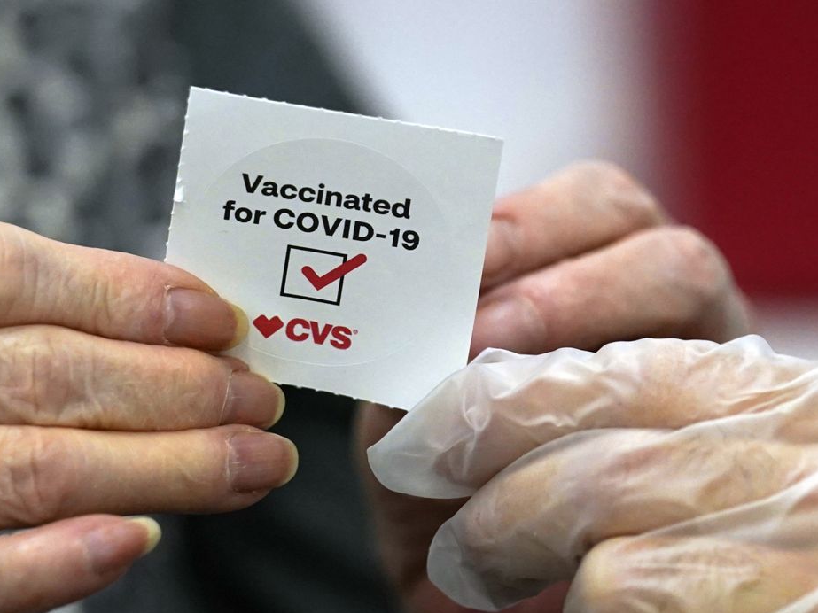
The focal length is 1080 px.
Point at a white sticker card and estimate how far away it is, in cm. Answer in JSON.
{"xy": [336, 241], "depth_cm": 19.6}
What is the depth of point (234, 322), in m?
0.20
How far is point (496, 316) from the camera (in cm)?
23.0
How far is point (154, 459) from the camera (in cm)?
18.6
